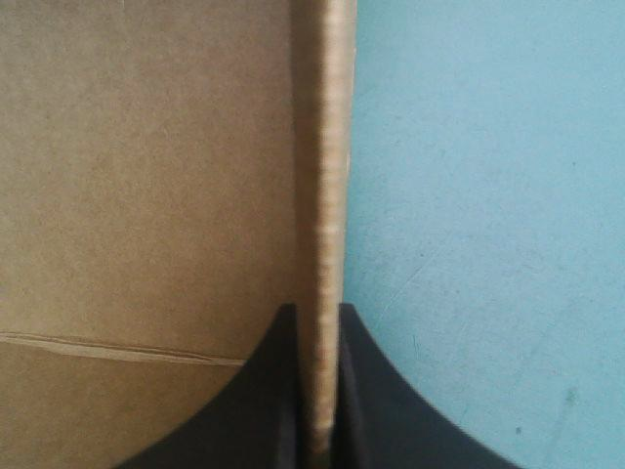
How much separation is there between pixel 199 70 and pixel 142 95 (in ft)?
0.07

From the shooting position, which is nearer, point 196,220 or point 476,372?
point 196,220

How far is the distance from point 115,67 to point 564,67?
29.9 centimetres

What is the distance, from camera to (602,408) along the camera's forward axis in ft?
0.96

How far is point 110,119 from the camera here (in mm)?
169

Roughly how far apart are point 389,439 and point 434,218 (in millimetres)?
264

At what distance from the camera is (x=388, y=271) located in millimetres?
314

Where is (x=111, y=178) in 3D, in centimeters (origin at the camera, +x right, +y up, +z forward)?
(-7.1, 1.2, 17.3)

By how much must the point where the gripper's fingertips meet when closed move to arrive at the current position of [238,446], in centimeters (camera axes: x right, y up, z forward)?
(-1.1, 0.2, -5.9)

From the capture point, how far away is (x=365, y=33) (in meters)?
0.35

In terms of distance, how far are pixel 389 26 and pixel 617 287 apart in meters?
0.23

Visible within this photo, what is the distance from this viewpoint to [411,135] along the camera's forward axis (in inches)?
13.04

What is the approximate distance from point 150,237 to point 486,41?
27.9 centimetres

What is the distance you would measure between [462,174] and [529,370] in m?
0.13

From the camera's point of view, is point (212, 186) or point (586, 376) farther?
point (586, 376)

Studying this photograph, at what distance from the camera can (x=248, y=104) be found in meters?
0.16

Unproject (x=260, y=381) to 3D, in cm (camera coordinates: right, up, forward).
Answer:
(-0.9, -2.9, 8.3)

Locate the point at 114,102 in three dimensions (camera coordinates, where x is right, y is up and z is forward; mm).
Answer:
(-68, 38, 168)

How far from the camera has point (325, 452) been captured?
0.09 m

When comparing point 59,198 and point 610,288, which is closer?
point 59,198

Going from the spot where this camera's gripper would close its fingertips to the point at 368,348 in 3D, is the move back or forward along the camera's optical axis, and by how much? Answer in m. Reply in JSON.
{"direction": "back", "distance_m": 0.027}

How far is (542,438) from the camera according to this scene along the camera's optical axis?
29.0 centimetres

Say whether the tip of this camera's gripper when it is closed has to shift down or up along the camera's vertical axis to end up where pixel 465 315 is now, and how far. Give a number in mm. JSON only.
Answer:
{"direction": "down", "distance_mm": 33}

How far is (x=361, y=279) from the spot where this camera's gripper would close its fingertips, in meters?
0.20

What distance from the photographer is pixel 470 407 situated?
296 mm
